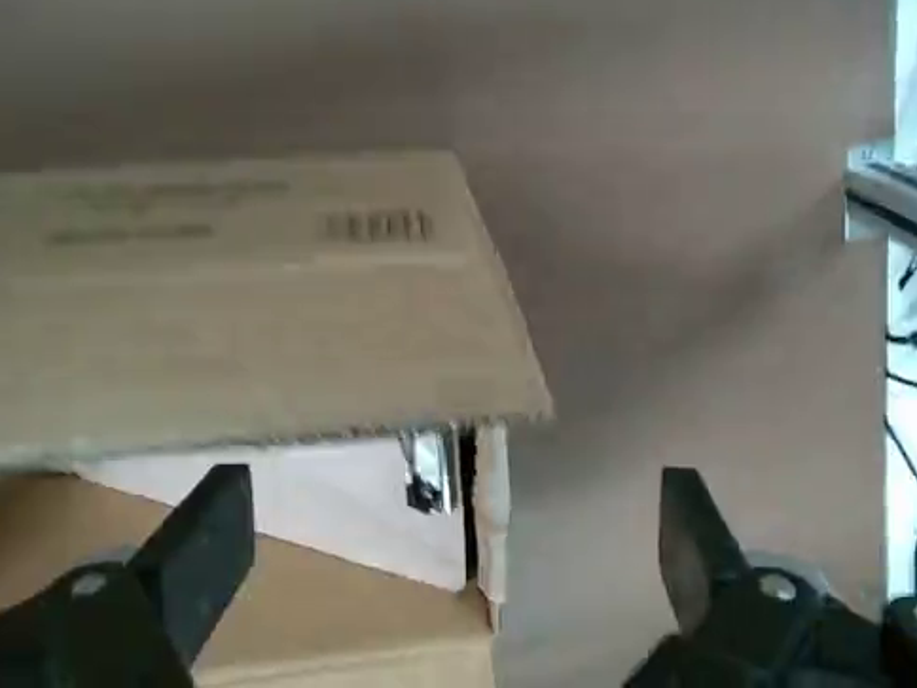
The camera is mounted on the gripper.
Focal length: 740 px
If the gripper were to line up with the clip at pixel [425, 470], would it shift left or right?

Left

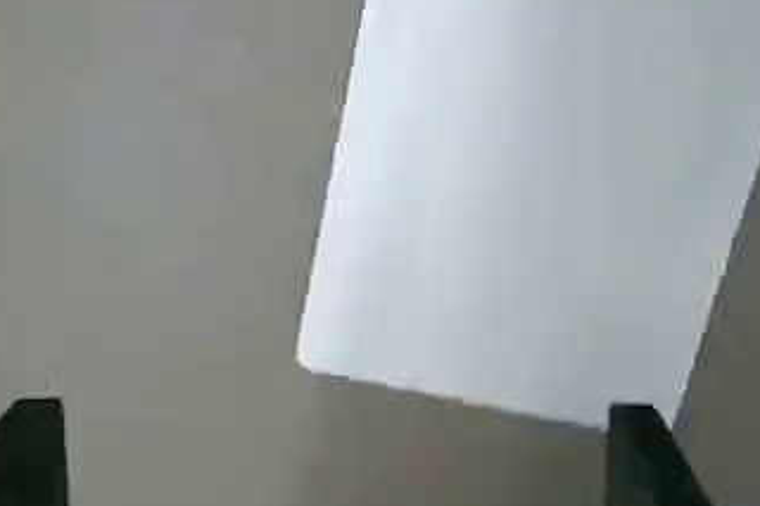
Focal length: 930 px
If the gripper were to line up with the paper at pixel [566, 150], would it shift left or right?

Right

